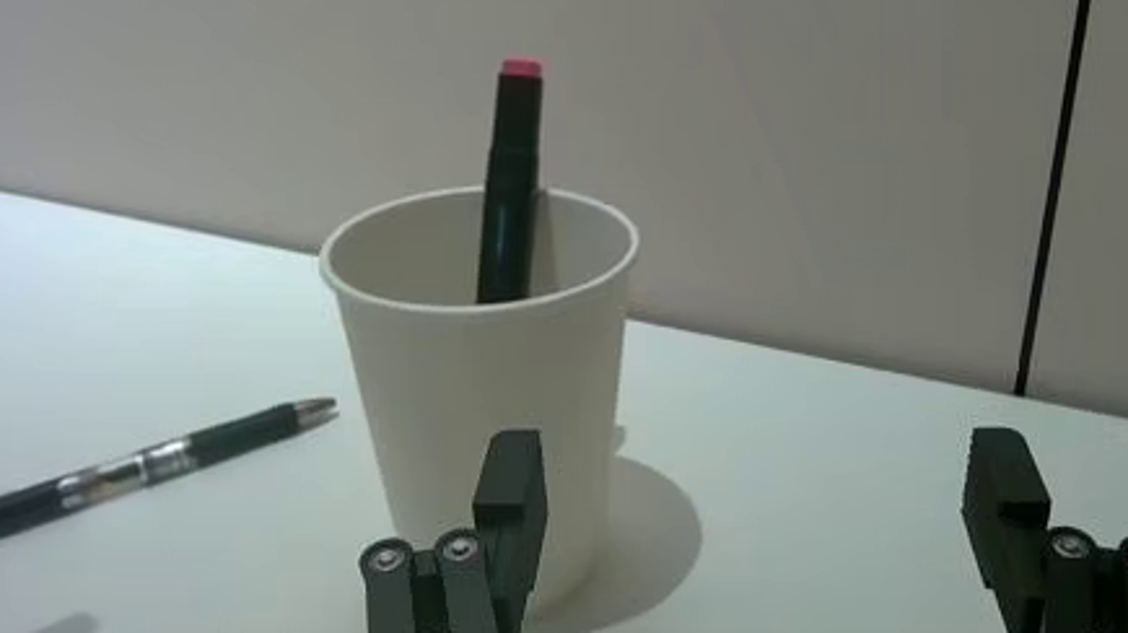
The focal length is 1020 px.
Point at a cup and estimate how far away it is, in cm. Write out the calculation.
Pixel: (455, 369)
Edge pixels: (355, 377), (613, 406)
Span in pixels = sqrt((613 - 355)^2 + (406 - 377)^2) = 260 px
Physical span ≈ 7.0 cm
Distance from the camera = focal length * physical span / span in pixels = 1020 * 7.0 / 260 = 27.5 cm
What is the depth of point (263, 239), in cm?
56.6
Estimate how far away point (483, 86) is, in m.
0.47
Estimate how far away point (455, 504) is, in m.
0.28
